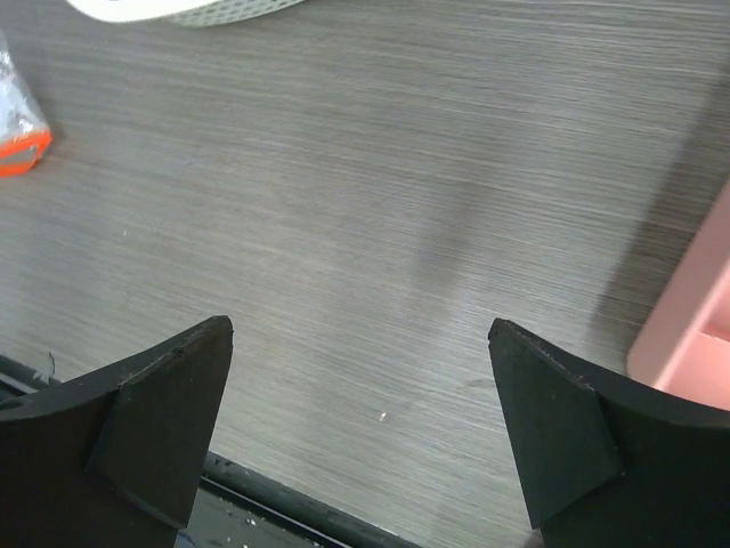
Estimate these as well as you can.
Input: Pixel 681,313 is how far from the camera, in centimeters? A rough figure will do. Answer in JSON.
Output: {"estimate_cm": 23}
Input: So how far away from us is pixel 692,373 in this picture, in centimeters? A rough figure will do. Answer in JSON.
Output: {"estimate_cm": 28}
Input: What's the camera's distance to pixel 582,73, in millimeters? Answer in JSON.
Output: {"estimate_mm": 280}
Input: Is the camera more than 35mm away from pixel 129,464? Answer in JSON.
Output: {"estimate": true}
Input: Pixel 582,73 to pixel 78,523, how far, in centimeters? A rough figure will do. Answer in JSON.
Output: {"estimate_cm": 32}
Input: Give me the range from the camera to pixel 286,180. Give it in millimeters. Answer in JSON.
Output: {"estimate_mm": 352}
